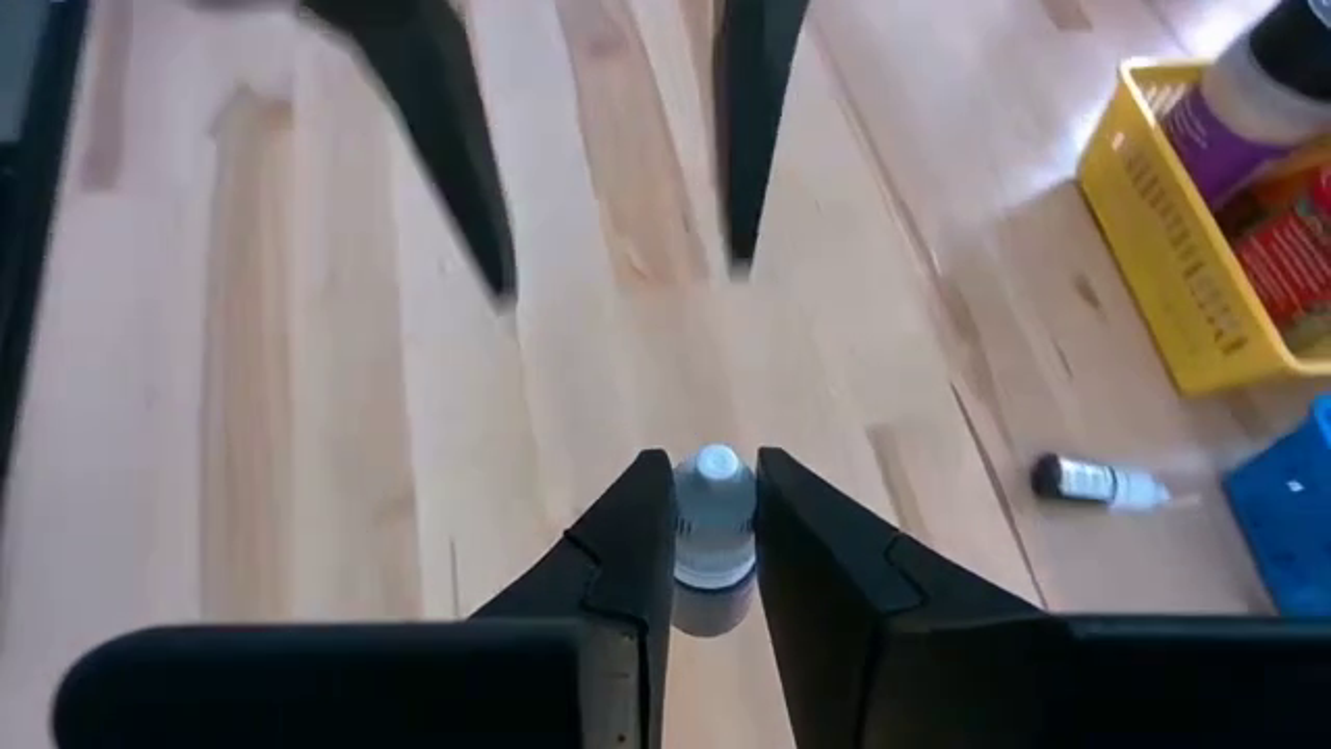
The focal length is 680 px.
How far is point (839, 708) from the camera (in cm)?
6.8
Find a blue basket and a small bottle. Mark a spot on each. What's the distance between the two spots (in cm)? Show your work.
Blue basket: pixel (1277, 487), depth ≈ 24.7 cm
Small bottle: pixel (1065, 479), depth ≈ 25.3 cm
Offset across the image ≈ 7.5 cm
Depth offset = 25.3 − 24.7 = 0.6 cm
Distance = √(offset across the image² + depth offset²) = √(7.5² + 0.6²) = 7.5 cm
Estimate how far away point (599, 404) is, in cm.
27.0
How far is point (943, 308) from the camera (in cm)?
30.1
